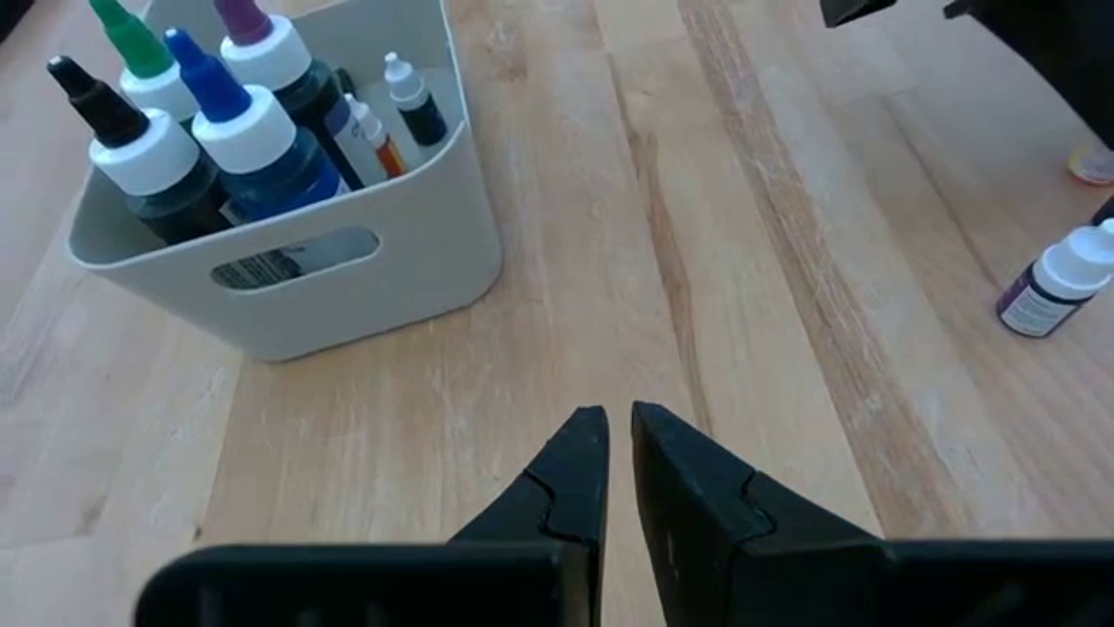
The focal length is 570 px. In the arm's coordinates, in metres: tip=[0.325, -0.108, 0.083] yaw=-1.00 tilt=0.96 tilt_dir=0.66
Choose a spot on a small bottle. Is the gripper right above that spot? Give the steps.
Small bottle: pixel (1066, 277)
Where the gripper would land: (628, 534)
Gap right in the image ≈ 0.139 m
Gap up in the image ≈ 0.061 m
Image right, in the arm's axes = (cos(yaw), sin(yaw)) = (cos(-1.00), sin(-1.00)) = (0.540, -0.841)
Image up, in the arm's axes = (-sin(yaw), cos(yaw)) = (0.841, 0.540)
Move = gap right * image right + gap up * image up = 0.139 * (0.540, -0.841) + 0.061 * (0.841, 0.540) = (0.126, -0.084) m
Goal = tip + move = (0.325, -0.108) + (0.126, -0.084) = (0.451, -0.192) m
Length of the move = sqrt(0.126^2 + (-0.084)^2) = 0.151 m
Lined up (within 0.02 m)? 0.151 >= 0.02, so no
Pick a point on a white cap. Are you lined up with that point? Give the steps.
White cap: pixel (148, 164)
Where the gripper would land: (628, 534)
Gap right in the image ≈ -0.142 m
Gap up in the image ≈ 0.095 m
Image right, in the arm's axes = (cos(yaw), sin(yaw)) = (cos(-1.00), sin(-1.00)) = (0.540, -0.841)
Image up, in the arm's axes = (-sin(yaw), cos(yaw)) = (0.841, 0.540)
Move = gap right * image right + gap up * image up = -0.142 * (0.540, -0.841) + 0.095 * (0.841, 0.540) = (0.003, 0.171) m
Goal = tip + move = (0.325, -0.108) + (0.003, 0.171) = (0.328, 0.063) m
Length of the move = sqrt(0.003^2 + 0.171^2) = 0.171 m
Lined up (within 0.02 m)? 0.171 >= 0.02, so no
